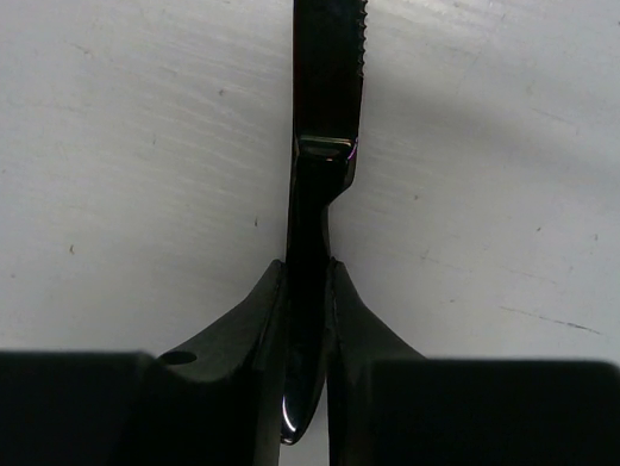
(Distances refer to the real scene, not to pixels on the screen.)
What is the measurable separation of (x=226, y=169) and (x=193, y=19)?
1.65 inches

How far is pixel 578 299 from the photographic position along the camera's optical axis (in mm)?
153

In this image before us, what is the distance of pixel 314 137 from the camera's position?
130 millimetres

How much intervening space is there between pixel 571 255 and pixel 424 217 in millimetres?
51

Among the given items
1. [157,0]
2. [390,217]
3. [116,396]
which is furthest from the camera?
[390,217]

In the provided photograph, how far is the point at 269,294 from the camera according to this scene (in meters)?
0.112

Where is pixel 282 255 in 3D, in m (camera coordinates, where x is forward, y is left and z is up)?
(0.151, 0.009, -0.007)

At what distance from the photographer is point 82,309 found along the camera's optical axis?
0.532 feet

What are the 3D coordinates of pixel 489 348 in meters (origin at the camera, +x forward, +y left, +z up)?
(0.162, -0.063, -0.041)

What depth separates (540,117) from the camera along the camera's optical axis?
13.0 centimetres

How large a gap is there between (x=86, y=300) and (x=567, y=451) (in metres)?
0.161

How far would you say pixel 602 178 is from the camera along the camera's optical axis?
136 millimetres

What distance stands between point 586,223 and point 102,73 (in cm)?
15.1

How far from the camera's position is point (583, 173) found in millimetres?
136

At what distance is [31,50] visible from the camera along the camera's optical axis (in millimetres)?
129

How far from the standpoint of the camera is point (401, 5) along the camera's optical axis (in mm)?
120

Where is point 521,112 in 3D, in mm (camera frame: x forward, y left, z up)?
(130, -61, 35)

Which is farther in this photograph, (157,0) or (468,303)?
(468,303)

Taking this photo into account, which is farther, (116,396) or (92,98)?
(92,98)

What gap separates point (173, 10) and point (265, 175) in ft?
0.168

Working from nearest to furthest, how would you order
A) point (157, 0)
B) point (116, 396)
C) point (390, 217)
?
point (116, 396), point (157, 0), point (390, 217)

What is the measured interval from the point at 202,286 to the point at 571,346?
0.426 ft
